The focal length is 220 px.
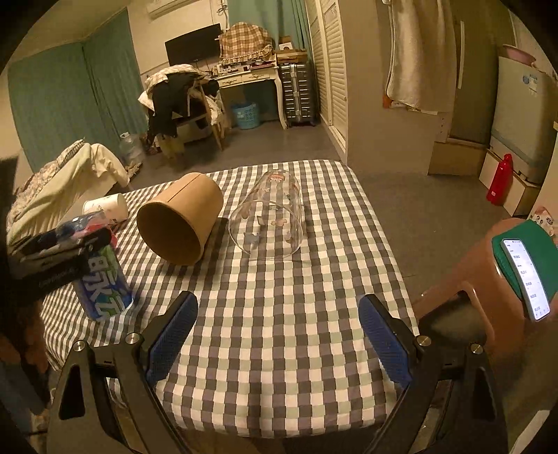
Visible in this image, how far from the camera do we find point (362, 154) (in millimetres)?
1154

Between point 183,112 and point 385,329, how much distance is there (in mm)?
1719

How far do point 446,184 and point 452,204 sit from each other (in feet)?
0.764

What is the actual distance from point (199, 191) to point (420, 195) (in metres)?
1.290

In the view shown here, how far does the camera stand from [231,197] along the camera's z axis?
1.073 ft

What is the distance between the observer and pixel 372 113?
3.157 ft

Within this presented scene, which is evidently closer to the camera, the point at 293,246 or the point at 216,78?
the point at 293,246

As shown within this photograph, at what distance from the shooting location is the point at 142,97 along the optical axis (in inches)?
49.57

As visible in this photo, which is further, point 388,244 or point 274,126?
point 274,126

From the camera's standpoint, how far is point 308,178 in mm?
336

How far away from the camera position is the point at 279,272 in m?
0.216

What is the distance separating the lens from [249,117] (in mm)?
2199

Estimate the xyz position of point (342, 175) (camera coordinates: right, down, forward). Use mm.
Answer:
(105, -97, 333)

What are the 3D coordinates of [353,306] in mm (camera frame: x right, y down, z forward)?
(67, 64, 177)

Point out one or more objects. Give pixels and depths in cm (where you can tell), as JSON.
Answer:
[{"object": "clear glass tumbler", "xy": [267, 218]}, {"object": "checked tabletop", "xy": [286, 314], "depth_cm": 18.1}, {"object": "brown paper tub", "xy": [180, 224]}]

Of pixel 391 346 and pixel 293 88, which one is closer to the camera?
pixel 391 346

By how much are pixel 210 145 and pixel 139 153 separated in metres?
1.062

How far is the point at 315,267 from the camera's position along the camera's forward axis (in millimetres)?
214
